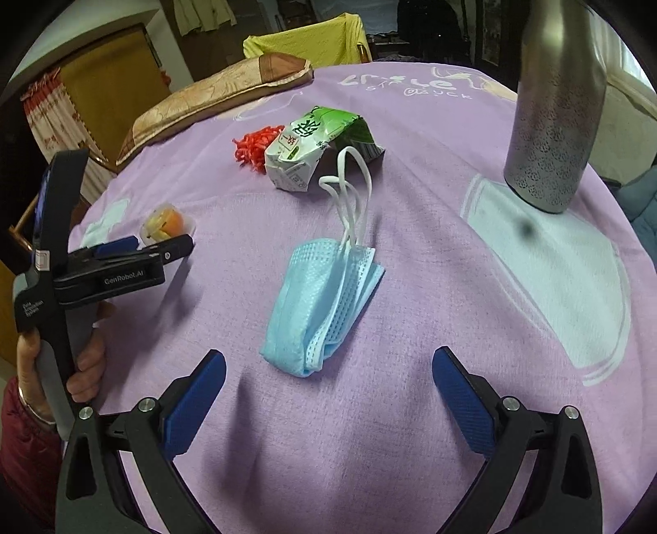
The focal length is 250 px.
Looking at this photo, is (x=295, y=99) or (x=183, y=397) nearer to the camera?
(x=183, y=397)

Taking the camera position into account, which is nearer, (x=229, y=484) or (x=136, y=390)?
(x=229, y=484)

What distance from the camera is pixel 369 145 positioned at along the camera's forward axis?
174 millimetres

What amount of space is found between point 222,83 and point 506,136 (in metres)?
0.575

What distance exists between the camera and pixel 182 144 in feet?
1.227

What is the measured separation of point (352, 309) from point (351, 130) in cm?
12.5

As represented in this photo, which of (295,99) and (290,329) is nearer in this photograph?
(290,329)

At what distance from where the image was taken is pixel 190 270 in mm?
169

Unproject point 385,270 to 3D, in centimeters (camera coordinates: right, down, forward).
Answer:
(3.0, -0.5, 13.3)

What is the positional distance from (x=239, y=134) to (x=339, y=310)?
1.071 ft

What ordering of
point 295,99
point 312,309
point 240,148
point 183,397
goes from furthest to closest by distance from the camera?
point 295,99, point 240,148, point 312,309, point 183,397

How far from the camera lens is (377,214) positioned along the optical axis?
15.6 centimetres

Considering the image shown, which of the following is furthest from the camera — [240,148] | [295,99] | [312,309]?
[295,99]

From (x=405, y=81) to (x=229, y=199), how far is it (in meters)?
0.381

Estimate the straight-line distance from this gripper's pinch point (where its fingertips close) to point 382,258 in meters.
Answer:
0.056

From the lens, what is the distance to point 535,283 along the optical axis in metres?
0.108

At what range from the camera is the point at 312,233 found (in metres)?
0.162

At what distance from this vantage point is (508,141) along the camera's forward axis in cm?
19.0

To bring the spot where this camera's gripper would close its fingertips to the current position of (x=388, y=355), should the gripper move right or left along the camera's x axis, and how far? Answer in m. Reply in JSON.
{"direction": "right", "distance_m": 0.025}

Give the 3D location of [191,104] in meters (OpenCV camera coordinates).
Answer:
(-0.323, -0.410, 0.421)

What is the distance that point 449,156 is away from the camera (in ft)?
0.571

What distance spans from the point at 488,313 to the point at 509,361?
26 millimetres

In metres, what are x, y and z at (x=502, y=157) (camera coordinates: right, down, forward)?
(0.163, -0.115, 0.177)

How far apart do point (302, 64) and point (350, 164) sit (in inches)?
18.60

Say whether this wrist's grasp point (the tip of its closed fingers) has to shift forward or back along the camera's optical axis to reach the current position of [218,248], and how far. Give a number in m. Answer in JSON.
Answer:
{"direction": "forward", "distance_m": 0.046}

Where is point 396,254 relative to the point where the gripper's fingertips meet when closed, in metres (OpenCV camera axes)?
(0.035, -0.050, 0.007)

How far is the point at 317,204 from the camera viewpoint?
0.575 feet
